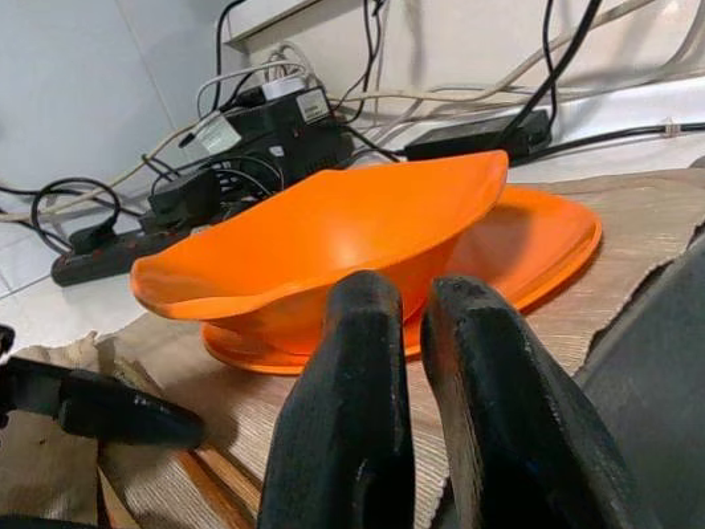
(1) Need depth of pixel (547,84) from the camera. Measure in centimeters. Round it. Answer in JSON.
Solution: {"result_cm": 40}
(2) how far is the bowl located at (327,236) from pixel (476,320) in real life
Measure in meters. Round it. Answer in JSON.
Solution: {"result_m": 0.27}
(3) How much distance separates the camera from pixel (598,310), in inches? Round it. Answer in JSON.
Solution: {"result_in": 8}
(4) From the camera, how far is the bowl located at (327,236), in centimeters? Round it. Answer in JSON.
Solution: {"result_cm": 34}
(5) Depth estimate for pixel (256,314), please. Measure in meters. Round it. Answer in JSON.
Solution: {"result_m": 0.21}
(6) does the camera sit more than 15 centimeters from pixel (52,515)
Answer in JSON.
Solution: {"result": true}
